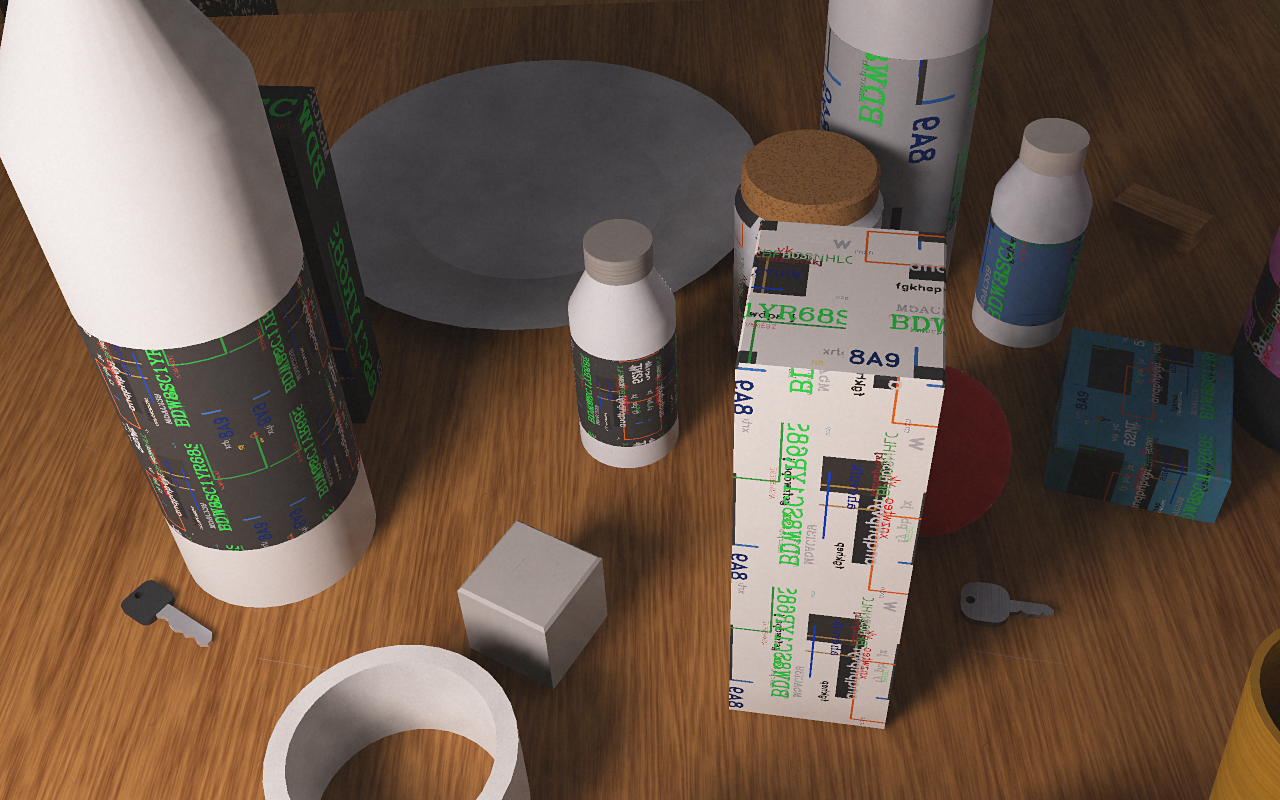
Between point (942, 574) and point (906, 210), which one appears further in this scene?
point (906, 210)

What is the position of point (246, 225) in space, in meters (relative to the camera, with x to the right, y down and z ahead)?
(-0.137, -0.061, 0.455)

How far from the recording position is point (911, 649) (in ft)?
1.800

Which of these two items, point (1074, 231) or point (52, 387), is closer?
point (1074, 231)

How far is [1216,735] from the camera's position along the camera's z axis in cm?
51.5

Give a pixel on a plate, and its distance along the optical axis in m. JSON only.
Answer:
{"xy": [527, 186], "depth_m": 0.788}

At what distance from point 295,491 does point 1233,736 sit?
363mm

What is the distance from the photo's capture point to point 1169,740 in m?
0.514

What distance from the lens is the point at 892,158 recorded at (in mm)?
636

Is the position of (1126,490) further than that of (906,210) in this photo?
No

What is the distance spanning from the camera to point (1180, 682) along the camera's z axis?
53.3cm

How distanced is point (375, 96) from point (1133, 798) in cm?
63.4

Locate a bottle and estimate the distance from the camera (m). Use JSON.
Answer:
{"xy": [624, 348], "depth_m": 0.573}

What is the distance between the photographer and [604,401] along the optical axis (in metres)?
0.598

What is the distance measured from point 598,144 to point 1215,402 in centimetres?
39.6

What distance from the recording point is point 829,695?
0.511m

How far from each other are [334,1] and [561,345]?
86.81 inches

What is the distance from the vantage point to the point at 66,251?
1.452 ft

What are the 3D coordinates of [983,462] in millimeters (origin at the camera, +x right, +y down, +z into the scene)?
(144, 26, 547)
